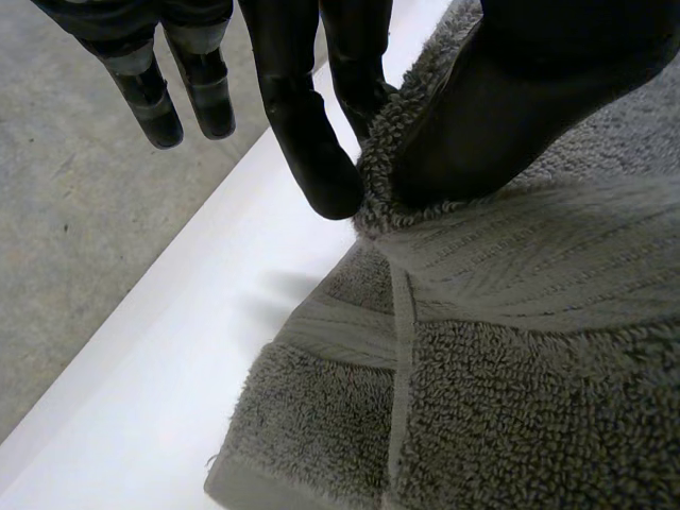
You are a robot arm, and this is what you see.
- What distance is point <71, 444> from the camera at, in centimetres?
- I'd estimate 35.1 cm.
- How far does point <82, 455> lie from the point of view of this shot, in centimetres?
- Maybe 32.8 cm.
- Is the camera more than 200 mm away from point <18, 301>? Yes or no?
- yes
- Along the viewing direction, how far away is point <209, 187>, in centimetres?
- Approximately 56.1 cm.
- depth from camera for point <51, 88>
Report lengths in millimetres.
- I'd estimate 449 mm.
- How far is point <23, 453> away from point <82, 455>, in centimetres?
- Roughly 12.7 cm.
